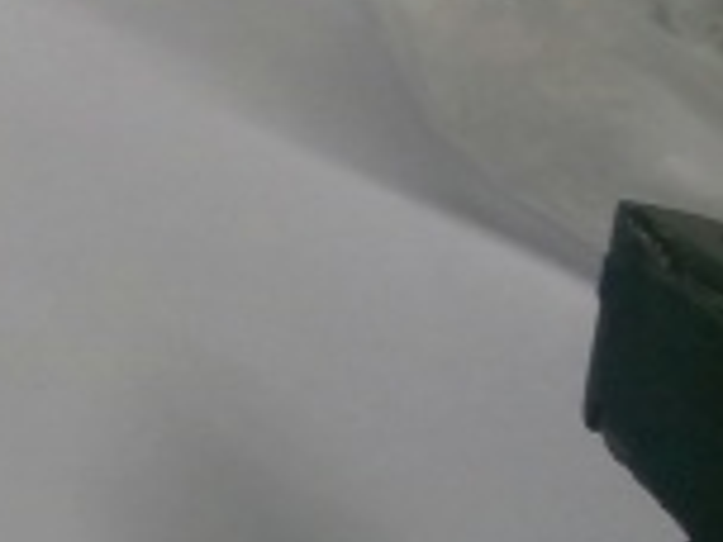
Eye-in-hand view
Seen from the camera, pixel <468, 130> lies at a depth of 17.8 centimetres.
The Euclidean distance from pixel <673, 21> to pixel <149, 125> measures 8.3 centimetres.
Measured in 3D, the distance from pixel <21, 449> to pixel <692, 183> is 10.6 centimetres.
